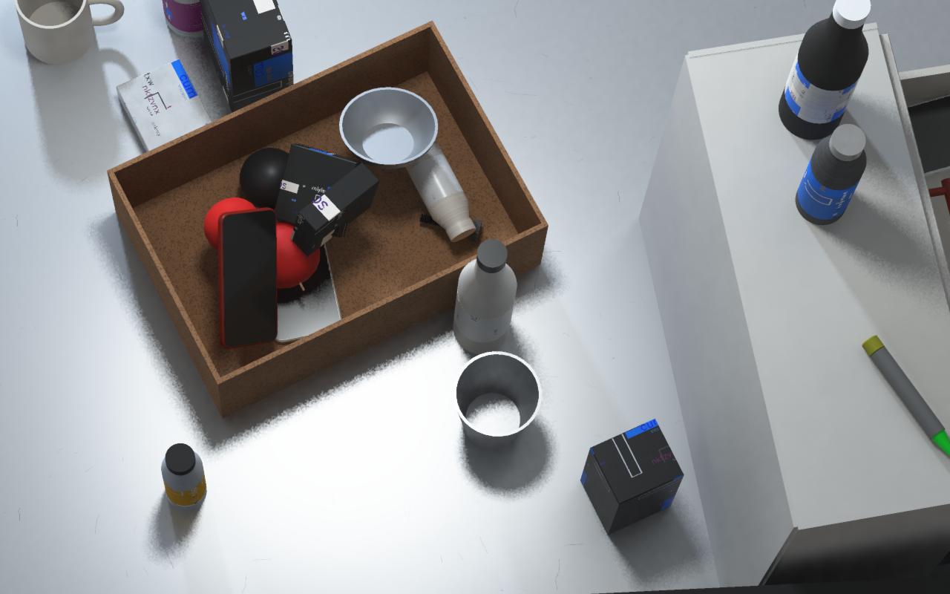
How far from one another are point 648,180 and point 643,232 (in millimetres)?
67

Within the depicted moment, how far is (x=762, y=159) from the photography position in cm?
258.7

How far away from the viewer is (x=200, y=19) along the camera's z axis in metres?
3.030

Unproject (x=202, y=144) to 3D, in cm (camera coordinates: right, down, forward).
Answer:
(-28.7, -16.0, 293.4)

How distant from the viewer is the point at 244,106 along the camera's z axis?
9.866ft

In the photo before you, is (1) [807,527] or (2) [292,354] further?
(2) [292,354]

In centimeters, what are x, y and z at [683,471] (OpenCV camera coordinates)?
(22.0, 18.4, 293.2)

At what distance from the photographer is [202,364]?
112.67 inches

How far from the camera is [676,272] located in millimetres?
2849

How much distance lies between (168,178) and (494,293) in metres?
0.401

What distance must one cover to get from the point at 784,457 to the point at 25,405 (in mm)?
863

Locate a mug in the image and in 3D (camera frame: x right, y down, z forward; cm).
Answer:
[61,27], at (-43.9, -28.7, 296.5)

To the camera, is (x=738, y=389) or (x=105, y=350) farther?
(x=105, y=350)

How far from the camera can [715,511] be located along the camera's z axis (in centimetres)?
284.6

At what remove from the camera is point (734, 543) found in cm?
277.1

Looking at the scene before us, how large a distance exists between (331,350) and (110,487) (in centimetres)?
27.0

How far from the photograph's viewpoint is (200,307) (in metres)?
2.964

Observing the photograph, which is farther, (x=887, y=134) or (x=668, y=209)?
(x=668, y=209)
